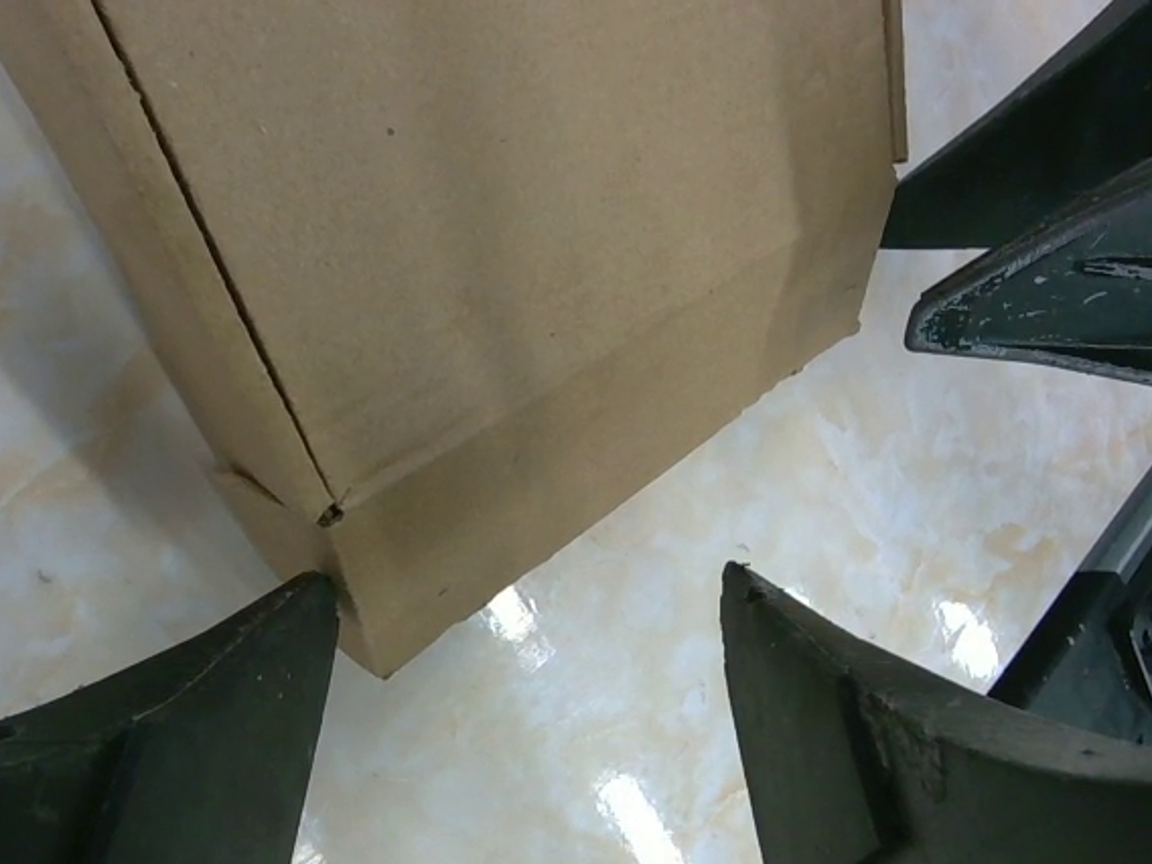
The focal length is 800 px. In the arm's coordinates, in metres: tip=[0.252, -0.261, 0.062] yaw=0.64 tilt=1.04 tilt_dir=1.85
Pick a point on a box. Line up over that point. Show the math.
Box: pixel (465, 258)
Going straight down, the gripper lands at: (479, 585)
Offset right in the picture ≈ -0.018 m
Offset up in the picture ≈ 0.057 m
Picture right, in the arm's axes = (cos(yaw), sin(yaw)) = (cos(0.64), sin(0.64)) = (0.802, 0.597)
Picture up, in the arm's axes = (-sin(yaw), cos(yaw)) = (-0.597, 0.802)
Move = offset right * picture right + offset up * picture up = -0.018 * (0.802, 0.597) + 0.057 * (-0.597, 0.802) = (-0.048, 0.035) m
Goal = tip + move = (0.252, -0.261) + (-0.048, 0.035) = (0.204, -0.226) m
Length of the move = sqrt((-0.048)^2 + 0.035^2) = 0.059 m
Lined up to begin with (within 0.02 m)? 0.059 >= 0.02, so no
